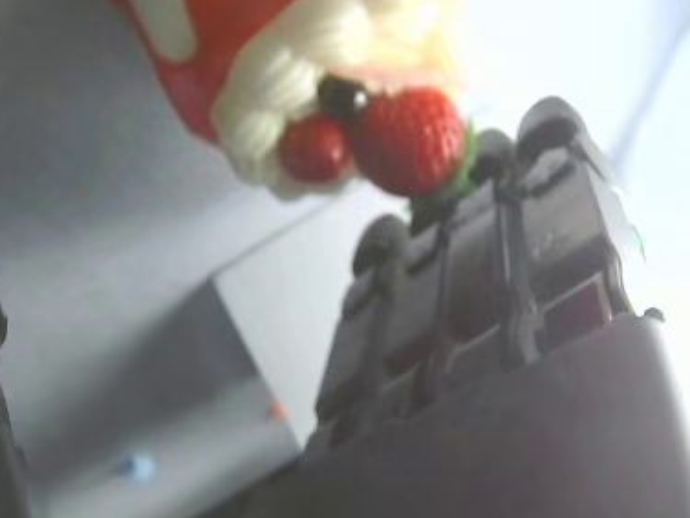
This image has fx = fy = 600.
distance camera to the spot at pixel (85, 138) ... 16.3 cm.
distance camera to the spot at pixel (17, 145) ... 15.3 cm.
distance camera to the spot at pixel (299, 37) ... 10.7 cm.
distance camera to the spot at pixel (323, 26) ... 10.6 cm.
